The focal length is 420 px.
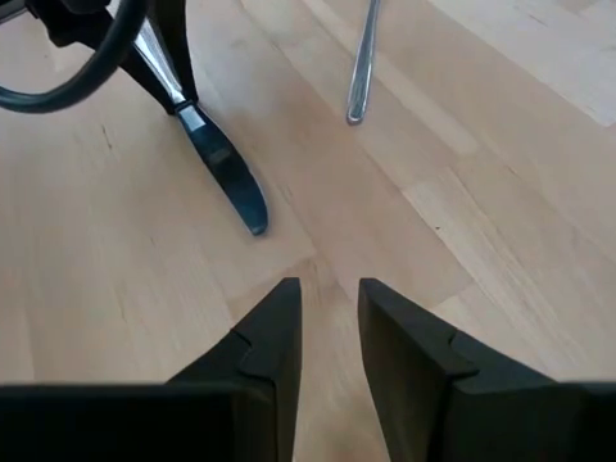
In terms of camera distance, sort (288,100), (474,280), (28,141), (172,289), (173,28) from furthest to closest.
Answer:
(28,141) > (288,100) > (173,28) > (172,289) > (474,280)

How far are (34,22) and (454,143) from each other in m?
0.364

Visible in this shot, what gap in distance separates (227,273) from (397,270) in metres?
0.076

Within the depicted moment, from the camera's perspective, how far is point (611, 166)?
0.188 m

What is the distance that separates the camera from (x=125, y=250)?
0.687 feet

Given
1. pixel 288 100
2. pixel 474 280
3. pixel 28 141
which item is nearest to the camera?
pixel 474 280

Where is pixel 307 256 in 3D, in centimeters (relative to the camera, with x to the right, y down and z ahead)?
(-0.1, 1.1, 19.1)

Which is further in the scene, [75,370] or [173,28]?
[173,28]

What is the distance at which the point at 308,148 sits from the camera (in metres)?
0.222

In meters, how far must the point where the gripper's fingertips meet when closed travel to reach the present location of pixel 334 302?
0.070

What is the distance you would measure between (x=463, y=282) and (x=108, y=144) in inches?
8.51

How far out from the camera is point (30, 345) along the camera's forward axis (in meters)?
0.191

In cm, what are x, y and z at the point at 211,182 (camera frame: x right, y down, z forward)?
(-5.2, -2.6, 22.2)

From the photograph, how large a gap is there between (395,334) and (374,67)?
202 millimetres

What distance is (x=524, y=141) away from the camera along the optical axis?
0.202 m

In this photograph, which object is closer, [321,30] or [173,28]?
[173,28]

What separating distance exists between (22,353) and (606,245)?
0.260 meters

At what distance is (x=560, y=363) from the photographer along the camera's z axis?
15.3 cm

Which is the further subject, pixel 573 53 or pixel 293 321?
pixel 573 53

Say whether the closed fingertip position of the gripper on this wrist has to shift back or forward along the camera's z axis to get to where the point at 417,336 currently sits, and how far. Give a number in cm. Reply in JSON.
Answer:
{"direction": "back", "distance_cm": 3.6}

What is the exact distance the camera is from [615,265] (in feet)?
0.547

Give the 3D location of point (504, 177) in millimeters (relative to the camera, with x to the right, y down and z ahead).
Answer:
(89, -24, 194)

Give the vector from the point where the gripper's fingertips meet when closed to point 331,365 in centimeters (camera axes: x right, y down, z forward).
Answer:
(0.4, 3.4, 5.6)

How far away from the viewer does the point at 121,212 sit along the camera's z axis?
0.223 m

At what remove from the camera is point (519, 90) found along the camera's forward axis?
217 millimetres

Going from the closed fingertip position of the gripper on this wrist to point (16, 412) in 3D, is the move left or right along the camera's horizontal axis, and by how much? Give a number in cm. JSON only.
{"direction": "left", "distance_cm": 3.0}

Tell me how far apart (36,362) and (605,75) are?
308 millimetres
